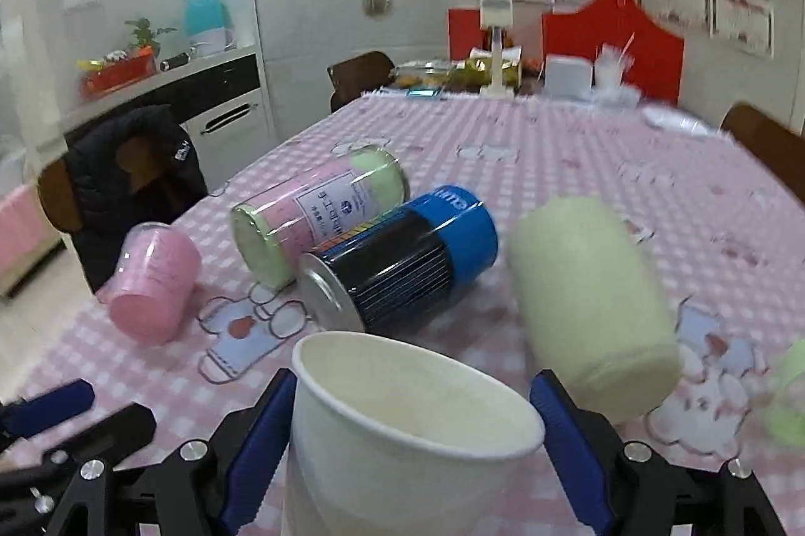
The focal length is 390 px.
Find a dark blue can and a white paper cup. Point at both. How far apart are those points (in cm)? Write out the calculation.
Dark blue can: pixel (385, 272), depth ≈ 19.2 cm
White paper cup: pixel (406, 442), depth ≈ 6.8 cm
Gap in the image plane ≈ 3.5 cm
Depth gap = 19.2 - 6.8 = 12.4 cm
Straight-line distance = √(gap in the image plane² + depth gap²) = √(3.5² + 12.4²) = 12.9 cm
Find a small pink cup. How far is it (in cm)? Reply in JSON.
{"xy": [146, 295], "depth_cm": 20.3}
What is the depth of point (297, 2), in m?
1.11
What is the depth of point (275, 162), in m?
0.48
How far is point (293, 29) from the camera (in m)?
1.18
